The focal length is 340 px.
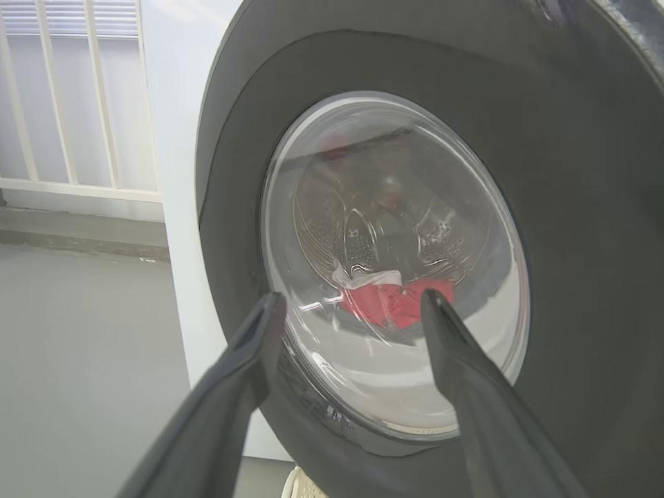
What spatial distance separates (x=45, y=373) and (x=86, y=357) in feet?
0.253

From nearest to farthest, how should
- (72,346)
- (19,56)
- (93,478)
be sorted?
(93,478) < (72,346) < (19,56)

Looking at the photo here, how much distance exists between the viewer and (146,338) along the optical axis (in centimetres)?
86.0

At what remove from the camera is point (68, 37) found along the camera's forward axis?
1.158m

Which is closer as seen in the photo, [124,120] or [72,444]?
[72,444]

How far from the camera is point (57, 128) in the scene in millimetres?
1283

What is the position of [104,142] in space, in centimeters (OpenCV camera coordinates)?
(-80.6, -37.8, 128.1)

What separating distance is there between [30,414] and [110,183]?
3.063 feet

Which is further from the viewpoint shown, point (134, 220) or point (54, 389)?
point (134, 220)

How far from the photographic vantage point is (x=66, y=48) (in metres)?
1.173

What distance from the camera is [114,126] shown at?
4.120 ft

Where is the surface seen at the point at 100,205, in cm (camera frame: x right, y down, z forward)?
(-90.5, -17.1, 140.7)

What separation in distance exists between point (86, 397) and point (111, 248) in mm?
707

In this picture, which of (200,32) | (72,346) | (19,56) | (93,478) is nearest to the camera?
(200,32)

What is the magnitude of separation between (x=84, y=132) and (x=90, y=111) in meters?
0.081

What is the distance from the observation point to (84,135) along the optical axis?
4.204 ft

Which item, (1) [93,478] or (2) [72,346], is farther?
(2) [72,346]

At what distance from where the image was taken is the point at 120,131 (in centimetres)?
126.1

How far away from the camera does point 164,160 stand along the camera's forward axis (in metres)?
0.413

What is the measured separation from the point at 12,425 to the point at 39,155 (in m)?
1.098

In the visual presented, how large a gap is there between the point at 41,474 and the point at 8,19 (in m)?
1.404

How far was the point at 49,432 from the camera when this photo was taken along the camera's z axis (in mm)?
607

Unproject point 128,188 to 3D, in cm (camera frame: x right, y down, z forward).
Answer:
(-75.7, -22.5, 134.2)
